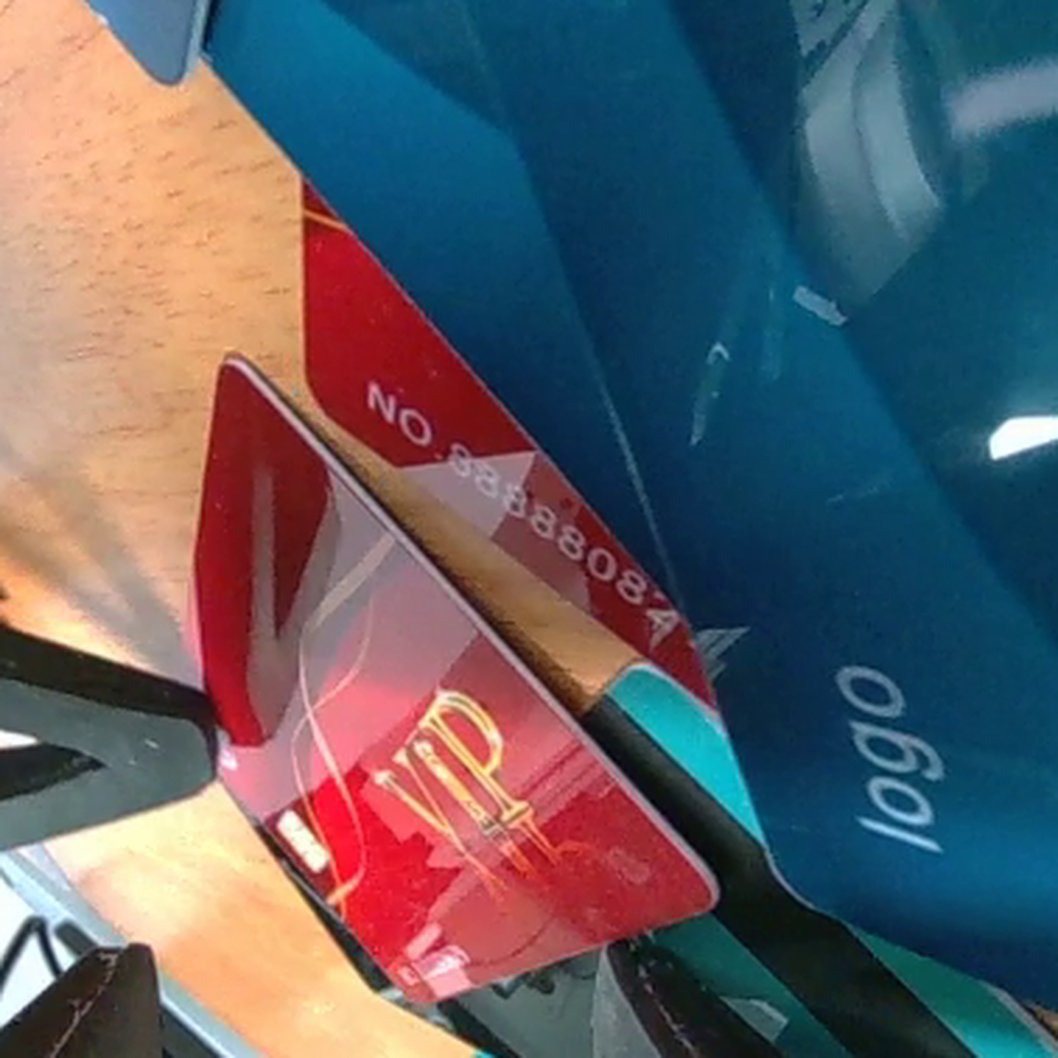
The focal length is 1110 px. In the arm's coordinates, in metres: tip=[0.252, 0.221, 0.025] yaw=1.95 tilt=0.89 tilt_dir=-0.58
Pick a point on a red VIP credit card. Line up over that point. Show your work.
Red VIP credit card: at (421, 776)
Spot straight below the gripper: (505, 880)
Offset right in the picture ≈ -0.011 m
Offset up in the picture ≈ 0.004 m
Picture right, in the arm's axes = (cos(yaw), sin(yaw)) = (cos(1.95), sin(1.95)) = (-0.370, 0.929)
Picture up, in the arm's axes = (-sin(yaw), cos(yaw)) = (-0.929, -0.370)
Move = offset right * picture right + offset up * picture up = -0.011 * (-0.370, 0.929) + 0.004 * (-0.929, -0.370) = (0.000, -0.012) m
Goal = tip + move = (0.252, 0.221) + (0.000, -0.012) = (0.252, 0.209) m
Length of the move = sqrt(0.000^2 + (-0.012)^2) = 0.012 m
Lined up to begin with (within 0.02 m)? 0.012 < 0.02, so yes
